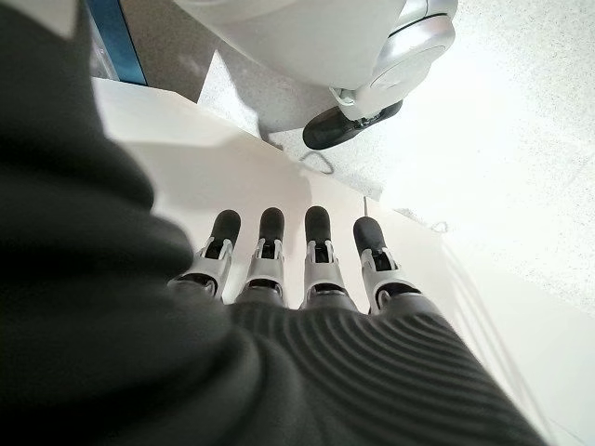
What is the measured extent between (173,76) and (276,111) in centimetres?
23.8

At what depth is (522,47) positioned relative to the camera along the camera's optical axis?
1.345 ft

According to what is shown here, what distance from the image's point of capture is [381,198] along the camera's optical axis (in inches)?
21.15

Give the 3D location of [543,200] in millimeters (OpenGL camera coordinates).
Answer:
(468, 43, -469)

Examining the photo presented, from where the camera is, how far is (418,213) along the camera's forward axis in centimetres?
52.9

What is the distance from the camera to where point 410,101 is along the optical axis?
482mm

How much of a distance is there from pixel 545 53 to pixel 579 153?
0.561ft

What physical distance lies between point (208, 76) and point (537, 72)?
0.57 m

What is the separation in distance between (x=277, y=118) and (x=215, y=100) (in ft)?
0.46

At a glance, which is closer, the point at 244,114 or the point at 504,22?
the point at 504,22

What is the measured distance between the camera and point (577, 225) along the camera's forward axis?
1.518 feet

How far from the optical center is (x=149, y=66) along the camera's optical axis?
0.59 m

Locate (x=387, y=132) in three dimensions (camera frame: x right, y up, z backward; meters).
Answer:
(0.210, 0.171, -0.505)

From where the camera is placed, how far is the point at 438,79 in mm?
459

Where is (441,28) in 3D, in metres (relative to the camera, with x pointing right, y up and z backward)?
(0.136, 0.159, -0.219)

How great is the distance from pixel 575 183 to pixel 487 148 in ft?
0.50

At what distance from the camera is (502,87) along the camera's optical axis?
0.44 metres

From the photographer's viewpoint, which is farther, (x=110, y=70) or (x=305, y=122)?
(x=305, y=122)

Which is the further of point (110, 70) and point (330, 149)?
point (330, 149)

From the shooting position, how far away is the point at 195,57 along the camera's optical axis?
1.833 feet

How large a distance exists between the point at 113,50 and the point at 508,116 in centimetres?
60.7
